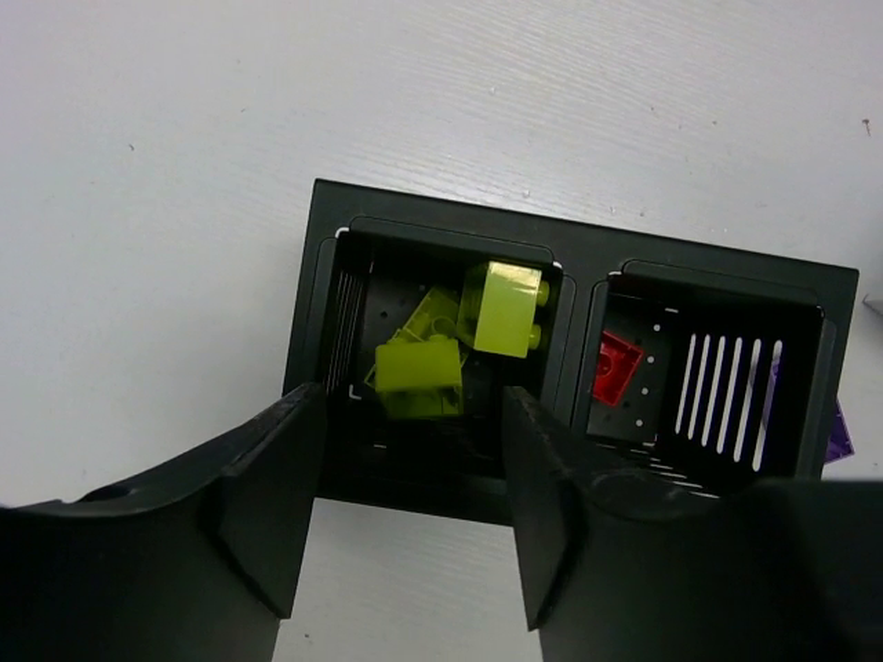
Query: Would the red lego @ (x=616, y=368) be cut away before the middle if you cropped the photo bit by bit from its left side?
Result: no
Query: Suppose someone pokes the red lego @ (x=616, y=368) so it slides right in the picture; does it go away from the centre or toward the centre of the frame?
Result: away from the centre
